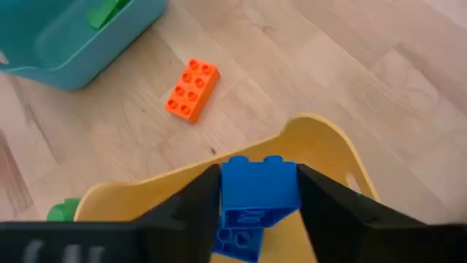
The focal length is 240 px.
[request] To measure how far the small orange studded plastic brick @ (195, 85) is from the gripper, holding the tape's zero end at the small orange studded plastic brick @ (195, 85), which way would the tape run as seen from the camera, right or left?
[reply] right
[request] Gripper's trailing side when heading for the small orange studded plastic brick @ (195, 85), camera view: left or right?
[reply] right
